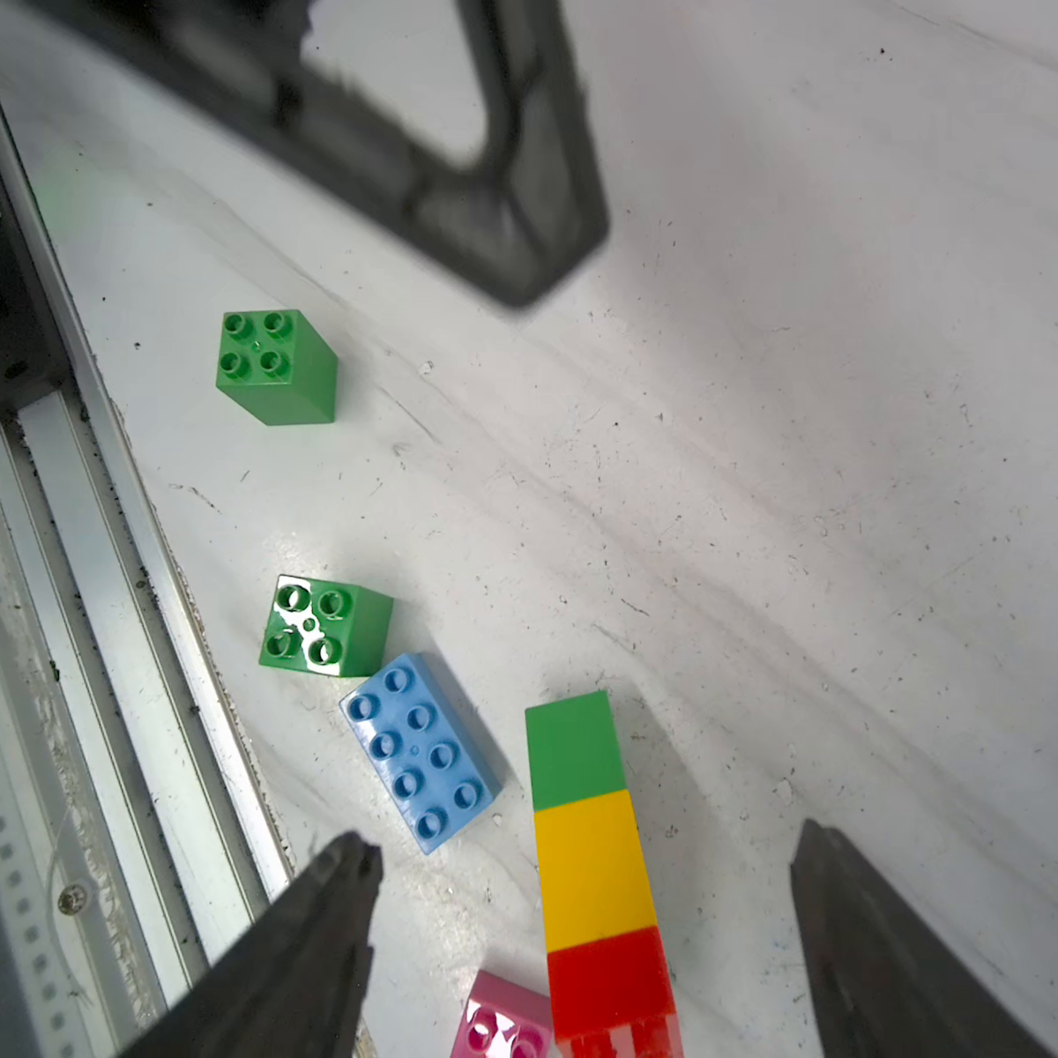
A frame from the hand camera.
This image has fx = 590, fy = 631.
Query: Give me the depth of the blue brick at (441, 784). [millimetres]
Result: 221
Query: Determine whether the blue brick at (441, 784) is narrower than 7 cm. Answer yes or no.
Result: yes
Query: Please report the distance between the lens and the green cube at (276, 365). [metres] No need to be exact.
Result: 0.24
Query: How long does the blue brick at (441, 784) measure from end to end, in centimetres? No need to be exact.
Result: 6
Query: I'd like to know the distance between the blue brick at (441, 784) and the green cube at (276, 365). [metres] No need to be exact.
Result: 0.16
